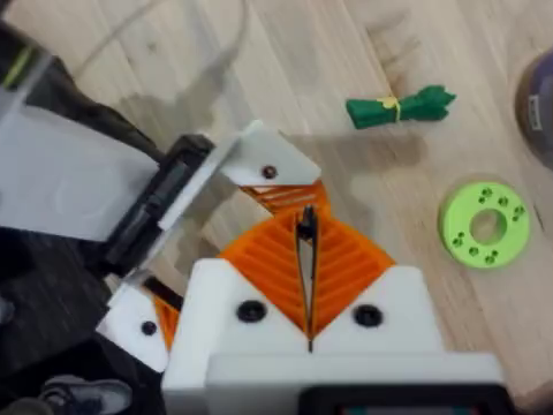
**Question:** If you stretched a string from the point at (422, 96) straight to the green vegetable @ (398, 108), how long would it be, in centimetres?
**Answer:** 2.8

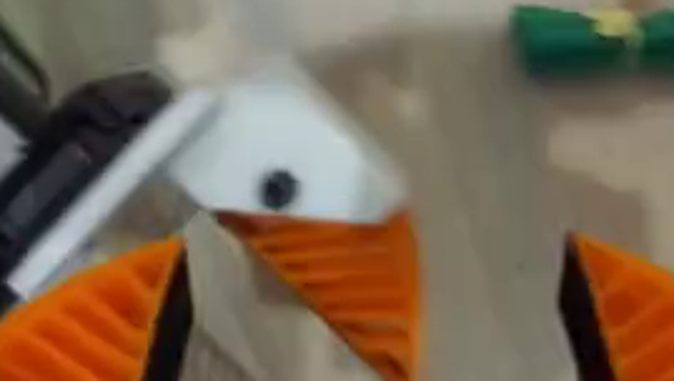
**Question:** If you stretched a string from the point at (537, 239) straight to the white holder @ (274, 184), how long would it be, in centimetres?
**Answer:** 20.8

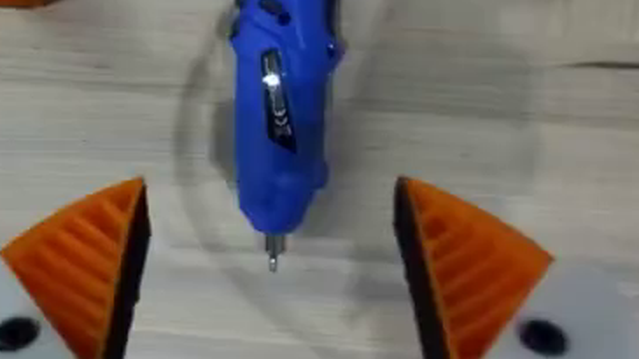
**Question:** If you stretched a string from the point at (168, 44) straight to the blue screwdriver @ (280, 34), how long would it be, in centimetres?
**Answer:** 7.5

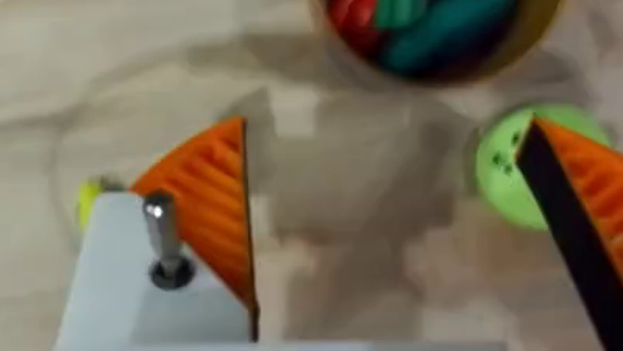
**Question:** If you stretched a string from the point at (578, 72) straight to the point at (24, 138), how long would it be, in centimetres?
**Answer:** 42.4

